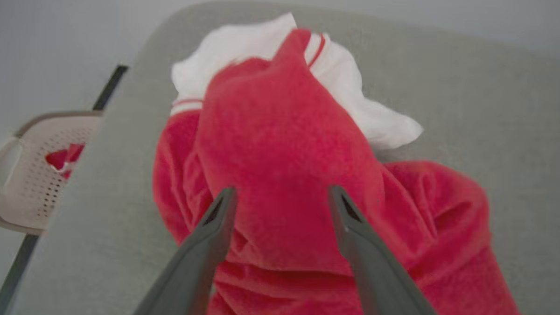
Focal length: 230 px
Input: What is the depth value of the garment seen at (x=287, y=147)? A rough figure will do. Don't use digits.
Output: thirteen centimetres
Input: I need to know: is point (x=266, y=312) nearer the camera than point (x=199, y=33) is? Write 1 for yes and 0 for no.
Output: 1
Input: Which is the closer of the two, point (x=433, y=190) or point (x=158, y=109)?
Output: point (x=433, y=190)
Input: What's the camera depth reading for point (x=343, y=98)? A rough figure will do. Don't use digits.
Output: eighteen centimetres
